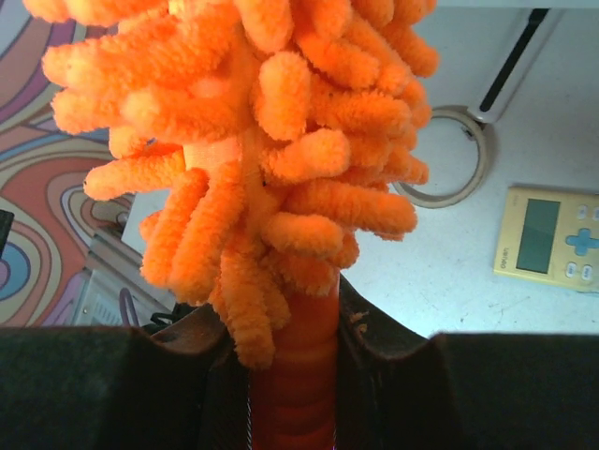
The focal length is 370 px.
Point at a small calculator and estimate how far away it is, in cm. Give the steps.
Pixel: (547, 244)
Edges: (545, 283), (554, 190)
Size in the image = sqrt((554 - 545)^2 + (283 - 190)^2) = 93 px
True size ≈ 7.6 cm
Depth = focal length * true size / size in the image = 370 * 7.6 / 93 = 30.2 cm
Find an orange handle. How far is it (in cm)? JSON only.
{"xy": [292, 394], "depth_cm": 9.1}
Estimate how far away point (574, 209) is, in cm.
29.3
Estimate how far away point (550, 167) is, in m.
0.32
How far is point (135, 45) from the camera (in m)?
0.06
